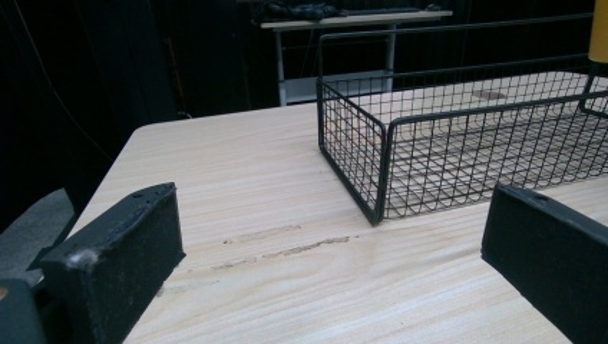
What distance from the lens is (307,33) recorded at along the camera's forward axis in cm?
183.8

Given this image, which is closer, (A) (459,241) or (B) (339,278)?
(B) (339,278)

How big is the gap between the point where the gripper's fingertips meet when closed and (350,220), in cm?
13.0

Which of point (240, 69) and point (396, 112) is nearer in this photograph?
point (396, 112)

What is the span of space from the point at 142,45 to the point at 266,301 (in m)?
1.392

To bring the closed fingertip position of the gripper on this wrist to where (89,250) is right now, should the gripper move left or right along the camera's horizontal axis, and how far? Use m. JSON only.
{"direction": "left", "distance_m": 0.046}

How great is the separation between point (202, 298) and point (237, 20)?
71.03 inches

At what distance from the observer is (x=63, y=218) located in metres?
1.398

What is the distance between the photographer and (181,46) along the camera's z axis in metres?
1.739

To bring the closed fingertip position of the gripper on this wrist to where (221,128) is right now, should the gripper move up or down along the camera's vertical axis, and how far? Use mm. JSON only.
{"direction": "up", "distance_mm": 70}

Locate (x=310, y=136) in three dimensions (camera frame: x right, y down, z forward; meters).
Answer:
(0.008, -0.045, 0.393)

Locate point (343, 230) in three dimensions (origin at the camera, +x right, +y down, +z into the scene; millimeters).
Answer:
(29, 42, 228)

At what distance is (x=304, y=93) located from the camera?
5.642ft

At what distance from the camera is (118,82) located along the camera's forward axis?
1.301 metres

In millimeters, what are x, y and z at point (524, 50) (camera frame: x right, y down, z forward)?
(1120, -619, 1572)

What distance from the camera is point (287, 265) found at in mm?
200

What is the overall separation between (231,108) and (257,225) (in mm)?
1806

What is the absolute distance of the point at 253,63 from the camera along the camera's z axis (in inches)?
72.18

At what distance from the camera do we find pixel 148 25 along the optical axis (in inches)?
48.74

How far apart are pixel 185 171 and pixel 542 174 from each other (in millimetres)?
344

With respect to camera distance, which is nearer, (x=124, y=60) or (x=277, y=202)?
(x=277, y=202)

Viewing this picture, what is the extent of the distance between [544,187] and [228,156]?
30.6cm

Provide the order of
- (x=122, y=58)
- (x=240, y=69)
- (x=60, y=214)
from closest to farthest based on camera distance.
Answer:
1. (x=122, y=58)
2. (x=60, y=214)
3. (x=240, y=69)

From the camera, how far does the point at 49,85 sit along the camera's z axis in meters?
1.117

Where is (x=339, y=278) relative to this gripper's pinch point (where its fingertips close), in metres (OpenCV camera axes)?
(0.011, 0.057, 0.074)

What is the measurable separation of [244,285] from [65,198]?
1.783 metres

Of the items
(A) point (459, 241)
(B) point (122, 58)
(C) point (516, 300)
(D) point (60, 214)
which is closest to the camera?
(C) point (516, 300)
